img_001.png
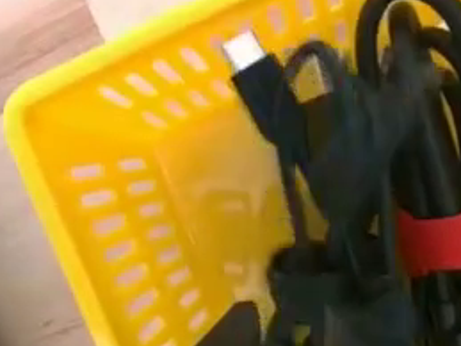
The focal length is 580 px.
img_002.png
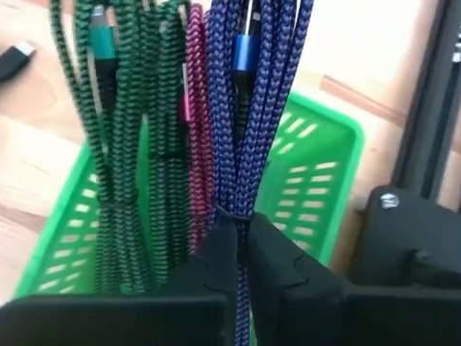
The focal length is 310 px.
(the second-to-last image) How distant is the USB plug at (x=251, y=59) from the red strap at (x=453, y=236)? 60 mm
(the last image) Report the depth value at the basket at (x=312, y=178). 171 mm
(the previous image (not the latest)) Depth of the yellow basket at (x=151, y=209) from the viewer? 166 mm
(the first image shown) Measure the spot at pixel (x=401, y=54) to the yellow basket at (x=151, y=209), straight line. 80 mm
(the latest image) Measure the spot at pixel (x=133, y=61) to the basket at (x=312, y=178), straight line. 109 mm
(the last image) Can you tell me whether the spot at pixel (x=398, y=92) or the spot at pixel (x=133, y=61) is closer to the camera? The spot at pixel (x=133, y=61)
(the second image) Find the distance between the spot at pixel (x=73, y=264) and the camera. 137 mm
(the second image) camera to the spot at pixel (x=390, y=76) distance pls 229 mm
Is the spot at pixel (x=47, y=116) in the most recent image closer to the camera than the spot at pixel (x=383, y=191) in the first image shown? No
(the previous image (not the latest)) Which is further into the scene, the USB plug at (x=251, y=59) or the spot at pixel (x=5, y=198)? The spot at pixel (x=5, y=198)
